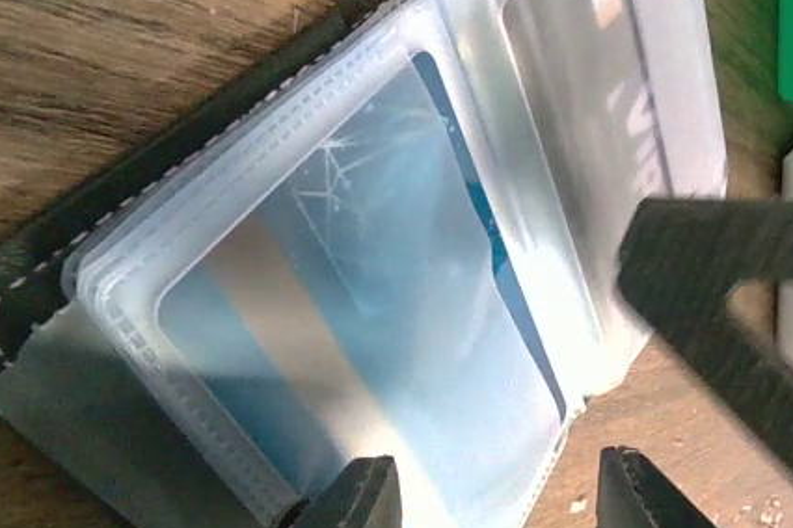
Q1. What lateral correction lines the TCP up with the black card holder at x=0, y=328?
A1. Left: 4.9 cm.

Q2. How much distance separates the camera from the black card holder at x=0, y=328?
A2. 7.0 cm.

